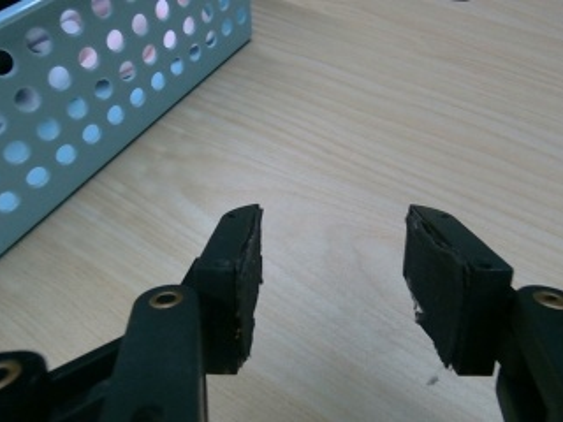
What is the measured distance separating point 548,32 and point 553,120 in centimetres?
9.8

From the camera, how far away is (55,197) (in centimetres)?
18.0

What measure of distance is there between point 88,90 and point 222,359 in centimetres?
14.3

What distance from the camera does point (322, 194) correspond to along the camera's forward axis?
0.19m

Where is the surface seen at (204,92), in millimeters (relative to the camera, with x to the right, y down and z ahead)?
(-45, -72, 232)

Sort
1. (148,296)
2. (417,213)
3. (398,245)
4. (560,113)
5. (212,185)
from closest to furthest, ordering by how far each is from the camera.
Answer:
(148,296)
(417,213)
(398,245)
(212,185)
(560,113)

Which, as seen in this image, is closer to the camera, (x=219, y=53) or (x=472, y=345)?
(x=472, y=345)

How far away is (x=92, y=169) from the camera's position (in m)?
0.19

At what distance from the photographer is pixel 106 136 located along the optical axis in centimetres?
18.9

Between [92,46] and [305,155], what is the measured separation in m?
0.11

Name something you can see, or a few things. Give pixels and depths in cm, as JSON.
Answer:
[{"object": "basket wall", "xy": [41, 113], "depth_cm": 15.5}]

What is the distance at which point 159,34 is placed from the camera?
0.19m

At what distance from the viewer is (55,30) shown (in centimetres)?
14.5

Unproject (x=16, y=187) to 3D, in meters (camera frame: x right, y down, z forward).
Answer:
(-0.108, -0.010, 0.161)

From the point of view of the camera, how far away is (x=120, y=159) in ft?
0.67

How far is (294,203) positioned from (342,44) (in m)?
0.14

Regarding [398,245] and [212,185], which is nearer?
[398,245]

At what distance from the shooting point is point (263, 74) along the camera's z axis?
0.24 meters
